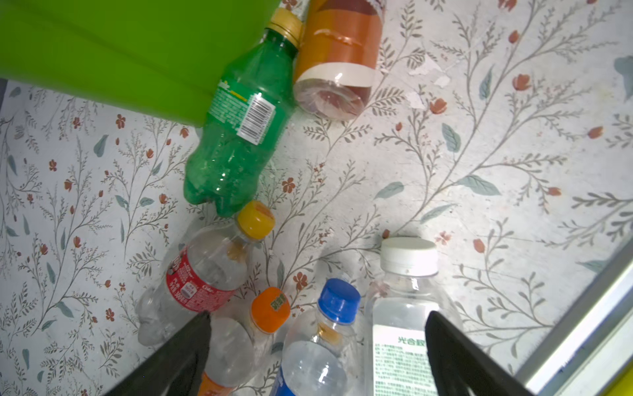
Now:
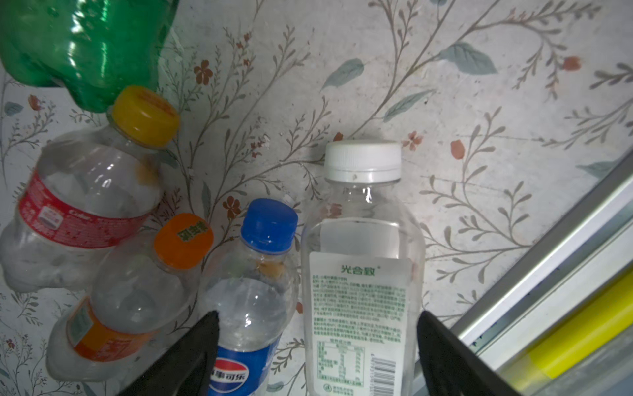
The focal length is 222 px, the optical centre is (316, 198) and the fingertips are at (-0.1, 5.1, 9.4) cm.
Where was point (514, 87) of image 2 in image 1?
[515, 205]
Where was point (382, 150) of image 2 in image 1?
[426, 253]
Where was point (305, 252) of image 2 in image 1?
[368, 324]
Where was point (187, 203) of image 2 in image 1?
[264, 276]
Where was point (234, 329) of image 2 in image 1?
[312, 388]
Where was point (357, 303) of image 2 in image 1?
[411, 369]
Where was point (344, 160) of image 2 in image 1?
[398, 258]
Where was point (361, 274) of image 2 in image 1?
[414, 345]
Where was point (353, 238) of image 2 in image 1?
[406, 315]
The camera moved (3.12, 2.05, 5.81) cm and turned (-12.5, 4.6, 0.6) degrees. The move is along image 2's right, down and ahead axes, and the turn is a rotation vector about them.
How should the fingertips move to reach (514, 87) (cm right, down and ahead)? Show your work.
In image 1: (515, 205)
Lens distortion: small, but non-square pixels can throw off triangulation
Depth by eye ≈ 11.9 cm
Right of the camera ≈ 10.6 cm
Down from the camera ≈ -5.5 cm
From the fingertips = (right, down, depth) - fingertips = (10.6, -5.5, 11.9) - (-0.1, 5.1, 9.4) = (10.7, -10.6, 2.5) cm
Would closing now pinch that exact spot? no
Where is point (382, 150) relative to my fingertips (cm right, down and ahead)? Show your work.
In image 1: (426, 253)
Lens distortion: small, but non-square pixels can throw off triangulation
Depth by eye ≈ 10.1 cm
Right of the camera ≈ 3.0 cm
Down from the camera ≈ -2.0 cm
From the fingertips = (right, down, depth) - fingertips = (3.0, -2.0, 10.1) - (-0.1, 5.1, 9.4) = (3.1, -7.1, 0.7) cm
Would closing now pinch that exact spot? no
